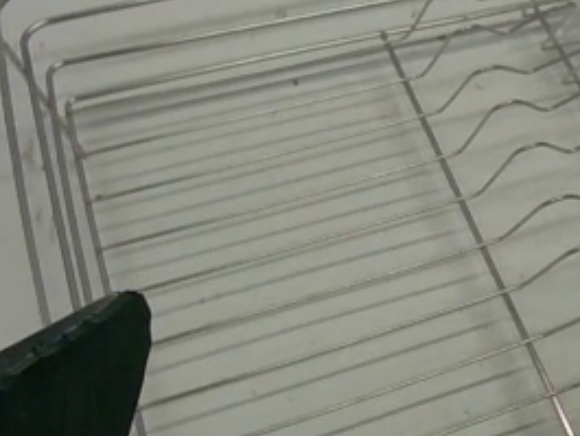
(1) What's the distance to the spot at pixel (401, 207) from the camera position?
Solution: 50.0 centimetres.
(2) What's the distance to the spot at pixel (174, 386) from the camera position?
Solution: 44.5 centimetres.
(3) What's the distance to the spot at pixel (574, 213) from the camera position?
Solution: 49.6 centimetres.
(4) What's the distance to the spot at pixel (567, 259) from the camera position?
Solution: 47.9 centimetres.
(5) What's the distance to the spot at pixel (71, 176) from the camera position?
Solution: 51.3 centimetres.
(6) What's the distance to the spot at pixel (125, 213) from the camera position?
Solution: 49.8 centimetres.
